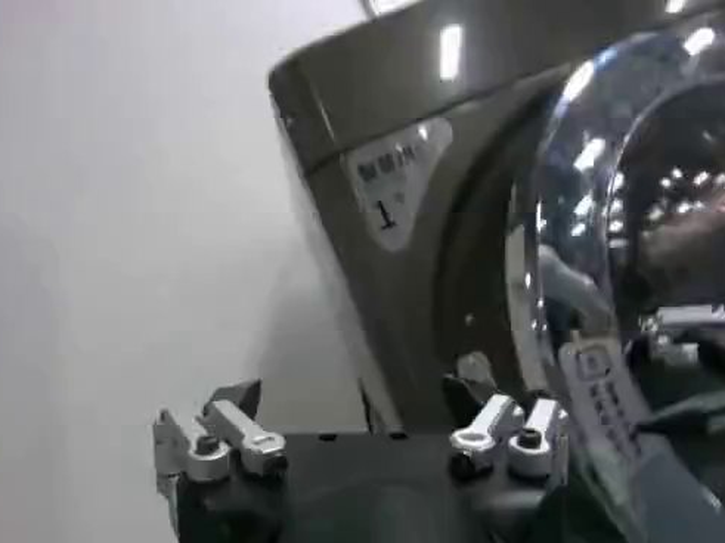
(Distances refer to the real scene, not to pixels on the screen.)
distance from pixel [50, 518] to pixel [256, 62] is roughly 1.4 meters
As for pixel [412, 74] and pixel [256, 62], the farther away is pixel [256, 62].
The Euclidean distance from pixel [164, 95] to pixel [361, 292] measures 1.1 meters.
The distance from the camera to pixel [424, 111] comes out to 0.6 meters.
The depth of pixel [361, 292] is 0.6 meters.
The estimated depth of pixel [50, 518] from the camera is 1.2 meters.
